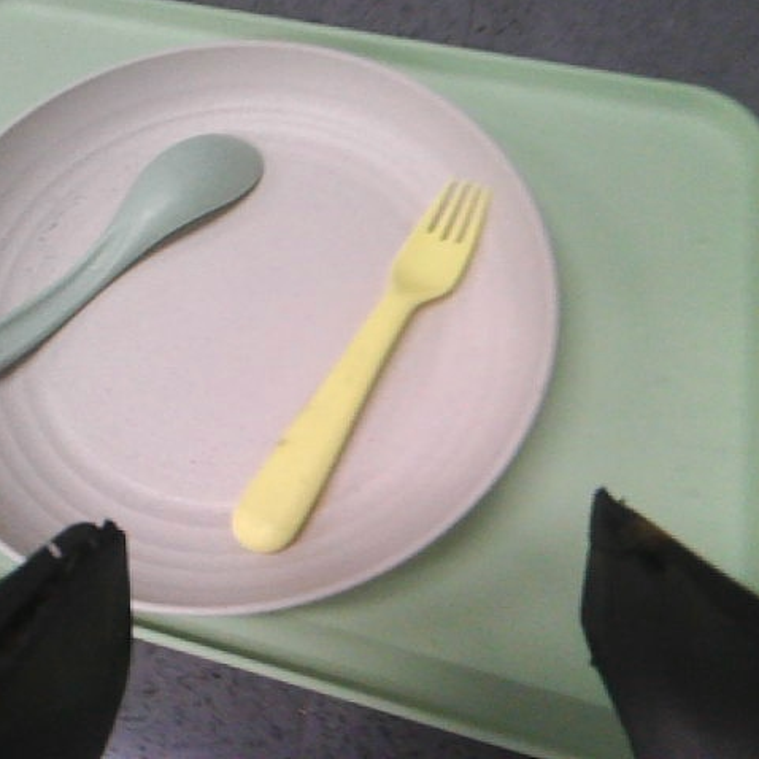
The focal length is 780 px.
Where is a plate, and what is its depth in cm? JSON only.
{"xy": [142, 418], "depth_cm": 27.9}
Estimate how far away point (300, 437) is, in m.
0.267
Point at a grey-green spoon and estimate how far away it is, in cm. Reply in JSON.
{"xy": [205, 172], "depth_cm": 30.8}
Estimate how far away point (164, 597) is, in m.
0.227
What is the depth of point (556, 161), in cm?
32.4
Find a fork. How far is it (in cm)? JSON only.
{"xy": [283, 493], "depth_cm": 25.4}
